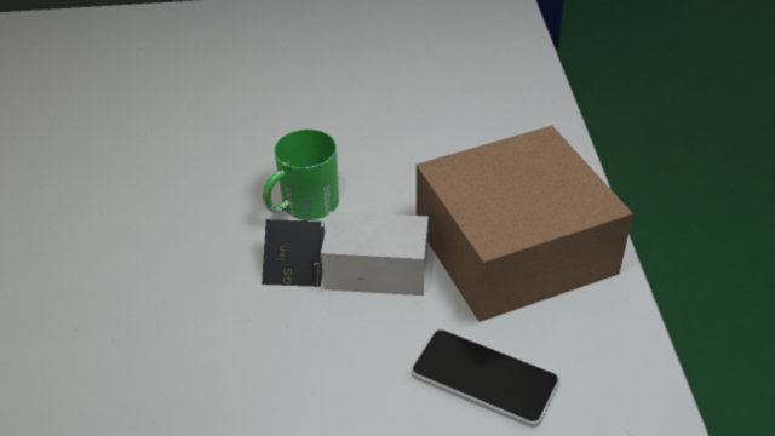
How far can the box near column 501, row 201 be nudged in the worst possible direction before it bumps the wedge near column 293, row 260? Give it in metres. 0.114
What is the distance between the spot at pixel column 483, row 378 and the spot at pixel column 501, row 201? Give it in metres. 0.195
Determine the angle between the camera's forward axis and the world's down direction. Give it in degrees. 47
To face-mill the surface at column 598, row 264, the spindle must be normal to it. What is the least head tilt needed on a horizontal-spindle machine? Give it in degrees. 0
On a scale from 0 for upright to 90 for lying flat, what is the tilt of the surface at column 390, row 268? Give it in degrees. 0
